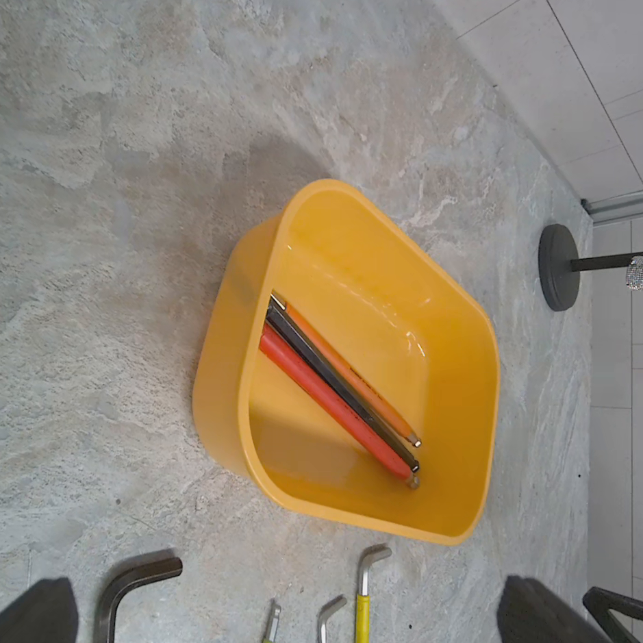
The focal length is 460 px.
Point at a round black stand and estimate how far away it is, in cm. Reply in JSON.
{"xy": [557, 251], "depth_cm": 61.2}
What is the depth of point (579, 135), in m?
0.617
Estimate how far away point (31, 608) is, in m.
0.077
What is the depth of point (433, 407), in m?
0.385
